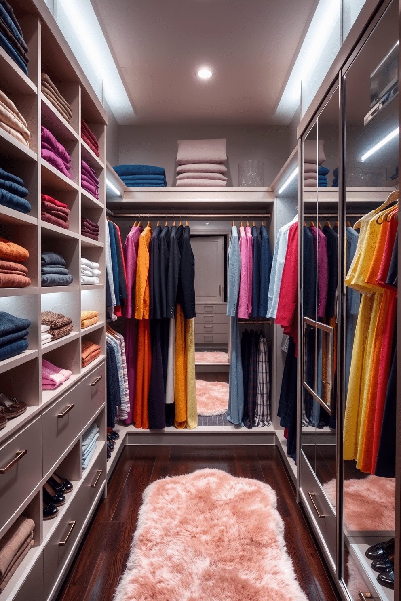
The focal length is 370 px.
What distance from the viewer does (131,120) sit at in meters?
3.28

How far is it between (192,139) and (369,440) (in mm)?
2976

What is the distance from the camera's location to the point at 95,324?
2.14m

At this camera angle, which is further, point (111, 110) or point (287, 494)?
point (111, 110)

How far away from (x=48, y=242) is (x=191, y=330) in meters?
1.50

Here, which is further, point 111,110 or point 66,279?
point 111,110

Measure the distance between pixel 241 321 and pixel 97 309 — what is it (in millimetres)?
1317

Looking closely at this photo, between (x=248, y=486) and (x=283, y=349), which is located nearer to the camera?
(x=248, y=486)

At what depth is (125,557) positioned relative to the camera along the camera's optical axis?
1.74 meters

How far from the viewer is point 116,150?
3.32 metres

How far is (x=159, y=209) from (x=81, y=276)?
1.63 m

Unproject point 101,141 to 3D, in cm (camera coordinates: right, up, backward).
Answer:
(-61, 98, -229)

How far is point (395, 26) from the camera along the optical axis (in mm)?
1048

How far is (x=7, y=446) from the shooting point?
1.10 meters

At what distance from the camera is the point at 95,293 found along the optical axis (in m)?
2.27

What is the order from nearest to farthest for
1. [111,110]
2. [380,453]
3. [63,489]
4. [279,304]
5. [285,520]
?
[380,453], [63,489], [285,520], [279,304], [111,110]

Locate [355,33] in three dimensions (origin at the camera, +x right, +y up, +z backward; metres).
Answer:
(0.56, 0.96, -1.33)

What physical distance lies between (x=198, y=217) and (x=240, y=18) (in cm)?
152

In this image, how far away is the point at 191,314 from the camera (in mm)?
2891

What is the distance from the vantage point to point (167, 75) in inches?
102

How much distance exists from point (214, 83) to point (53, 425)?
2486mm

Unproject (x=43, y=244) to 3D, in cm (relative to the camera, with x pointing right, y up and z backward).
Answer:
(-78, 28, -184)

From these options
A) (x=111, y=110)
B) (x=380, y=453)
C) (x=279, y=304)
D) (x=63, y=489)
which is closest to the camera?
(x=380, y=453)
